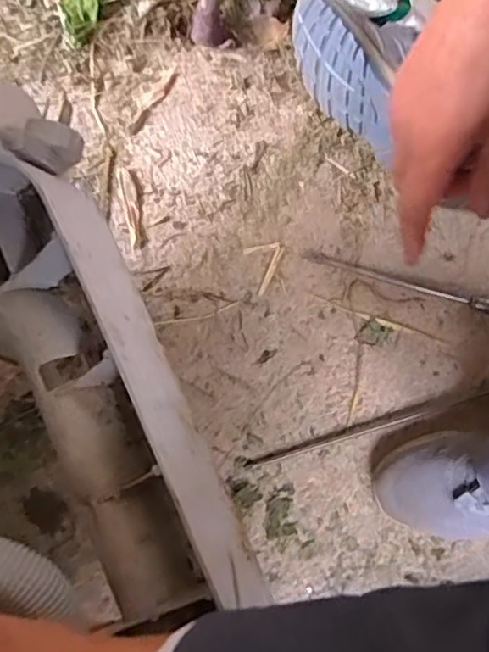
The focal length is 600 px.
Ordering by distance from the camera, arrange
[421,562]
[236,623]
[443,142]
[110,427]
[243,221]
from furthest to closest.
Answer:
[243,221] → [421,562] → [110,427] → [443,142] → [236,623]

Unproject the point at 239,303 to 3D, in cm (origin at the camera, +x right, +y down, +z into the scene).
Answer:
(-0.4, -2.4, 66.2)

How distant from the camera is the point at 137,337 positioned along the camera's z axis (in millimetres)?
365

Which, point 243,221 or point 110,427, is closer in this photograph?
point 110,427

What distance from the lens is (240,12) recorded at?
2.420 ft

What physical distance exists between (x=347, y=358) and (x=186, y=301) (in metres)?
0.186

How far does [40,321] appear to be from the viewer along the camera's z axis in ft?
1.321

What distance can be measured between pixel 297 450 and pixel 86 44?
529 mm

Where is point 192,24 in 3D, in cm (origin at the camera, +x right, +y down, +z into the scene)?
(-5.7, -34.7, 70.8)

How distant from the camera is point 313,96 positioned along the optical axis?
698 mm

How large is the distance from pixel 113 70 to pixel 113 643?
0.636 m

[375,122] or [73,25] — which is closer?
[375,122]

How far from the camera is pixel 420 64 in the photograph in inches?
13.01

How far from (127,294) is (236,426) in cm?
30.0

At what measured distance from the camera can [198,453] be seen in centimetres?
35.1

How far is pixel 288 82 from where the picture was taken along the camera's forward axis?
0.709 meters

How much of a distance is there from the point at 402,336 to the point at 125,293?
365 millimetres

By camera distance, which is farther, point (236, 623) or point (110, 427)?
point (110, 427)

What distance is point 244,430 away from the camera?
2.090ft

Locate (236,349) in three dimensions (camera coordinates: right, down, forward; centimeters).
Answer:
(-0.8, 2.6, 65.6)

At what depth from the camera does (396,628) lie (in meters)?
0.215

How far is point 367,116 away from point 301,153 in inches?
3.41

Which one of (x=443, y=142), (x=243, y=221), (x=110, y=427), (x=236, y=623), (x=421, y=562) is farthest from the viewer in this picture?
(x=243, y=221)
